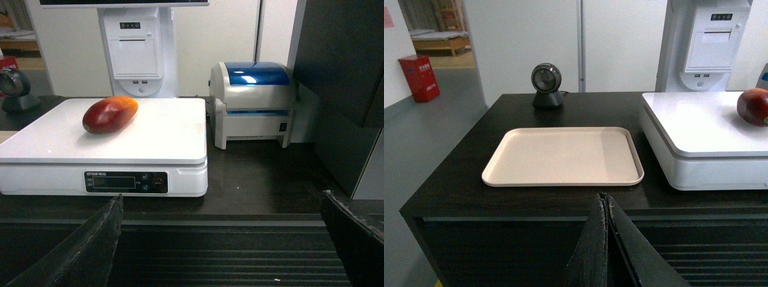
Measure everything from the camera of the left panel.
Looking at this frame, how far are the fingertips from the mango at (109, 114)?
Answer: 36.0 cm.
